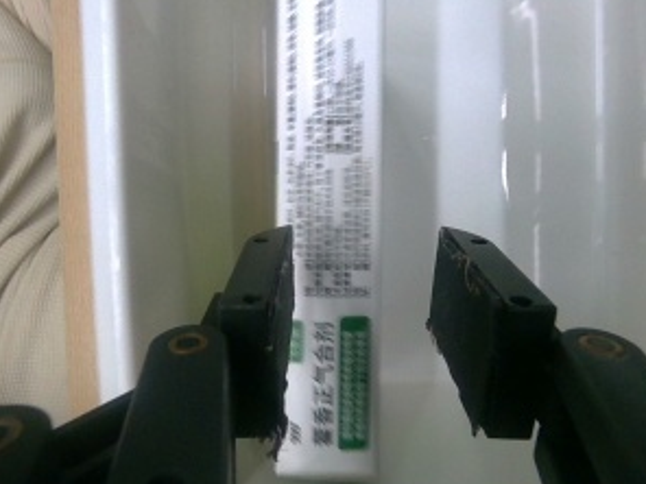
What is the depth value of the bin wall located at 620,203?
20.9 cm
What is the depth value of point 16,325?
25.5 cm
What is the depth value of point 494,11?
20.9 cm
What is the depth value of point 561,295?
21.2 cm
